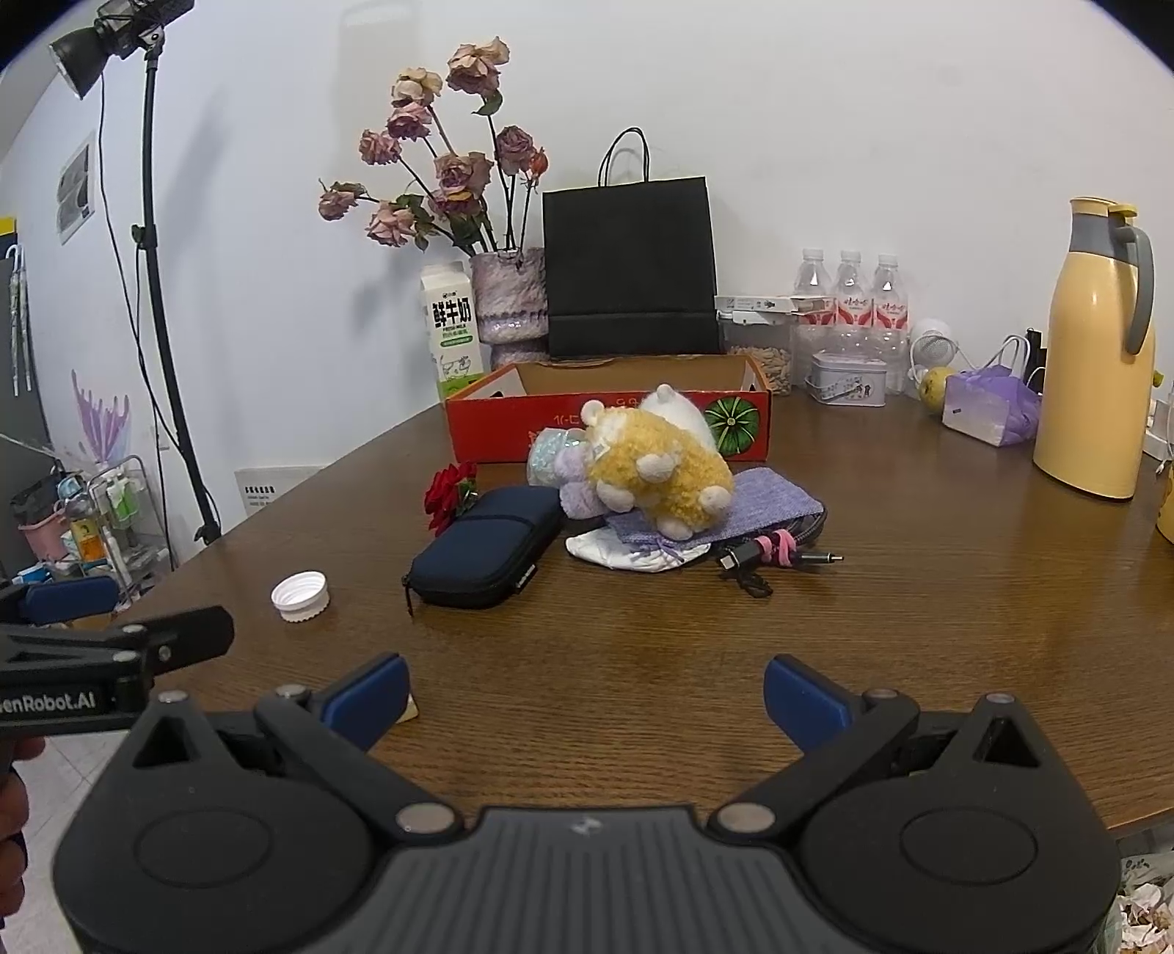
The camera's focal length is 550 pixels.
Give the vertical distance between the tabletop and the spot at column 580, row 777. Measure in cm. ~0.0 centimeters
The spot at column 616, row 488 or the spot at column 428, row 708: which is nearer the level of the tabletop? the spot at column 428, row 708
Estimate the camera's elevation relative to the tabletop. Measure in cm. ~18.4 centimeters
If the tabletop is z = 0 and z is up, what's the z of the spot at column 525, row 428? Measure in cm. ~3.8 centimeters
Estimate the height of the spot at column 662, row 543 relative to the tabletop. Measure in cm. ~2.1 centimeters
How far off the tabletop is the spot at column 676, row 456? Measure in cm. ~8.1 centimeters
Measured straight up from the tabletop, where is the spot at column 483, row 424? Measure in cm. ~4.5 centimeters
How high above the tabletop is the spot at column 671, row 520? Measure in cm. ~3.6 centimeters
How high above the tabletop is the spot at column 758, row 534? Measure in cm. ~1.8 centimeters
